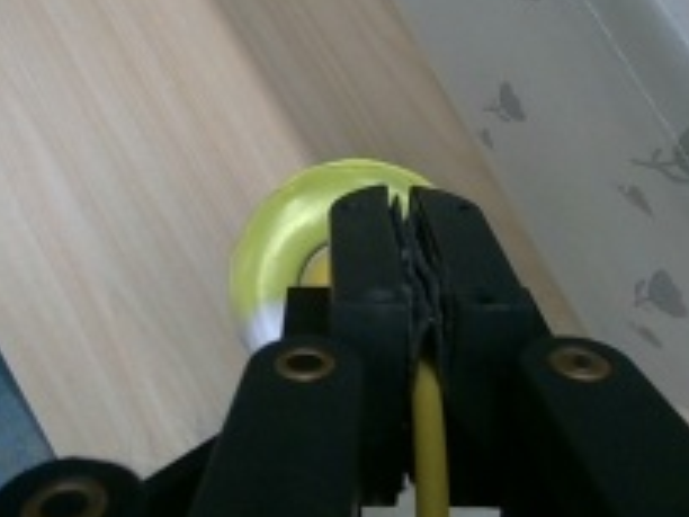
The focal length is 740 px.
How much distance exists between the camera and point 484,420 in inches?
3.29

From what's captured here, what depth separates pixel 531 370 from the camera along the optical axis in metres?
0.07

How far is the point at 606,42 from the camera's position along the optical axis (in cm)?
21.7

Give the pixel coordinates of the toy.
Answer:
(295, 241)

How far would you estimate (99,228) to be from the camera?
0.38 m

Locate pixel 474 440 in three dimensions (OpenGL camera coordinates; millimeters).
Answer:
(14, -20, -84)

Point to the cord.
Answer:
(430, 427)

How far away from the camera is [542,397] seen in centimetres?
6.8

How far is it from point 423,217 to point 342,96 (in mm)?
289

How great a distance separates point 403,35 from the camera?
391 mm

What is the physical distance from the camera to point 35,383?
1.237ft

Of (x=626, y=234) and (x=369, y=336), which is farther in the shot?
(x=626, y=234)

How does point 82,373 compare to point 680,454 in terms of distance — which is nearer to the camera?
point 680,454

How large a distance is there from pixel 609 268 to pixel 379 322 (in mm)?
250

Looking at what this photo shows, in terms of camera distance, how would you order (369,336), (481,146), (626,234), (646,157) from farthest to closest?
1. (481,146)
2. (626,234)
3. (646,157)
4. (369,336)

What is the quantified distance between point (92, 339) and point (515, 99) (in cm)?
23.9

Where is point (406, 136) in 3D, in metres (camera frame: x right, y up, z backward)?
(0.033, 0.065, -0.389)

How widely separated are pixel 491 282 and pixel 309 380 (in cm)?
2.6

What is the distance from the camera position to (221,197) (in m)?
0.38
